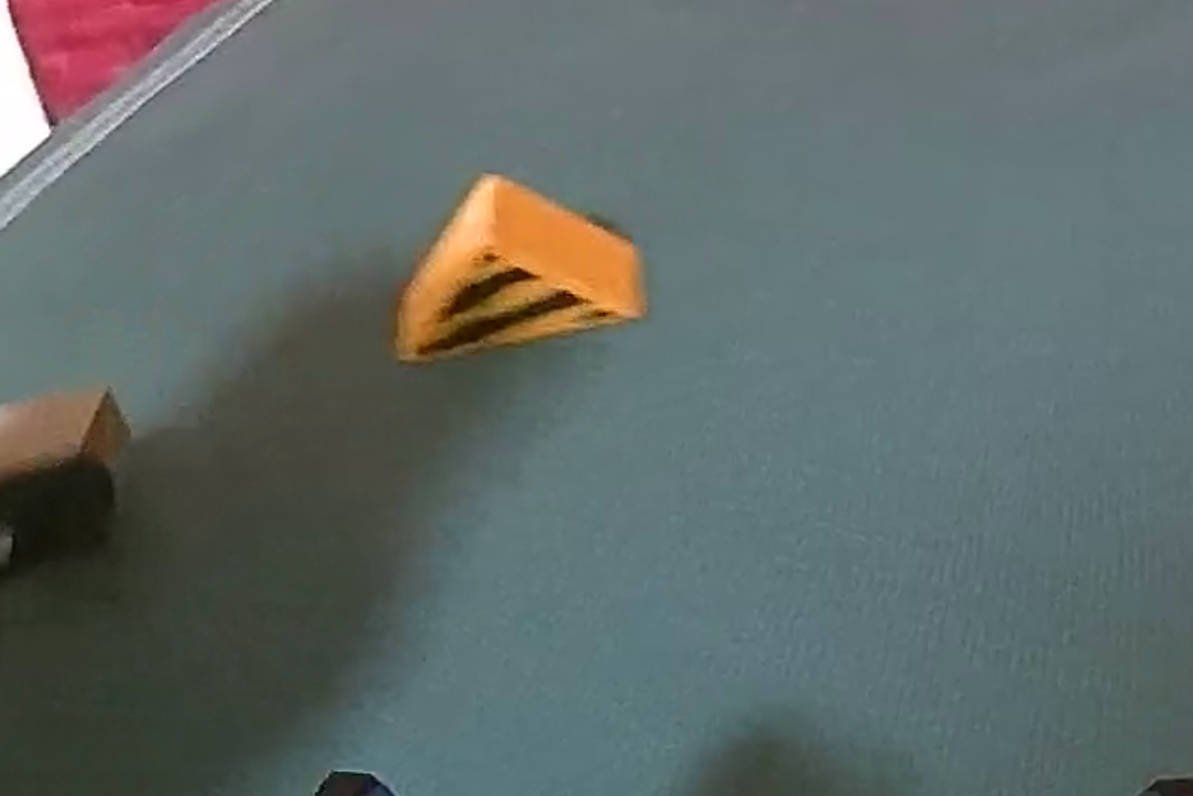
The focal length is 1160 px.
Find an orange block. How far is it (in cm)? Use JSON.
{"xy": [519, 272], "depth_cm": 24.2}
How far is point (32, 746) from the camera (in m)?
0.188
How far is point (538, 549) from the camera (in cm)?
21.0
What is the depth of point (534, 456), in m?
0.229
